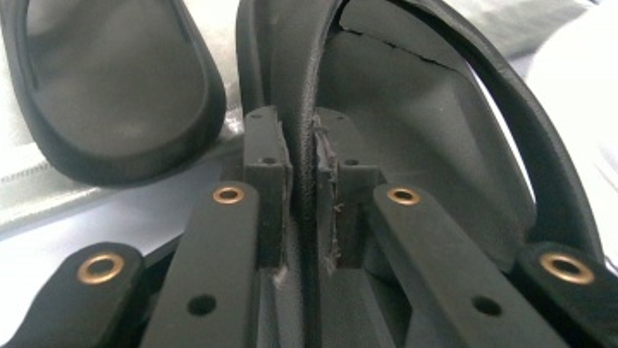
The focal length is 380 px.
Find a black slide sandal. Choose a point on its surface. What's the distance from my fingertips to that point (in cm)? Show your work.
Where the fingertips would meet: at (286, 128), depth: about 10.8 cm
Black slide sandal: at (116, 80), depth: about 18.1 cm
Ahead = object depth - fingertip depth = 18.1 - 10.8 = 7.3 cm
Right of the fingertips: about -8.0 cm
Down from the fingertips: about -2.7 cm
Total distance = sqrt(ahead^2 + right^2 + down^2) = sqrt(7.3^2 + (-8.0)^2 + (-2.7)^2) = 11.2 cm
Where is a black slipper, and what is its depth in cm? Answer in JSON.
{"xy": [362, 49], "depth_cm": 19.8}
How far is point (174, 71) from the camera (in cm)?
18.4
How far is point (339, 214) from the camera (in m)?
0.082
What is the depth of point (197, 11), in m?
0.270
